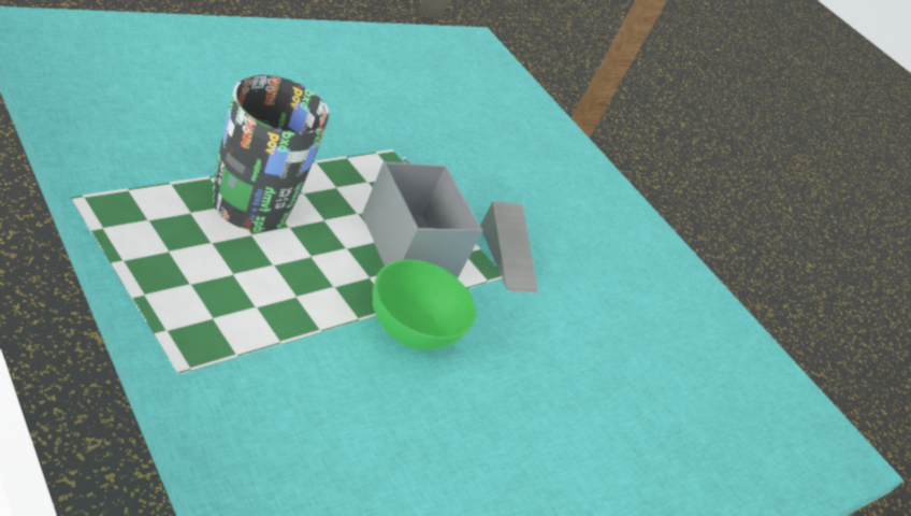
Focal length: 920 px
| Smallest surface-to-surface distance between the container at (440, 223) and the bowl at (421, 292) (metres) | 0.01 |
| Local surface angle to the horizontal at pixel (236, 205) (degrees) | 85 |
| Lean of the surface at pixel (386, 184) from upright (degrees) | 1 |
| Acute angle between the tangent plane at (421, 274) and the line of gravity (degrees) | 17 |
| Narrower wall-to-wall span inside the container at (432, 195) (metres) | 0.08 |
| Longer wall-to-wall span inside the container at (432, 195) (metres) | 0.11 |
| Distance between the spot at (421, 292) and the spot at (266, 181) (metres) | 0.21 |
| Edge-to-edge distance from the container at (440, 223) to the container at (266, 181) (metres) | 0.09 |
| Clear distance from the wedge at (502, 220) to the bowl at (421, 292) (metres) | 0.11 |
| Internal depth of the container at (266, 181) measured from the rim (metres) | 0.14 |
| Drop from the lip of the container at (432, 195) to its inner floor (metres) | 0.08 |
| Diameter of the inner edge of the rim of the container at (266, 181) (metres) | 0.10 |
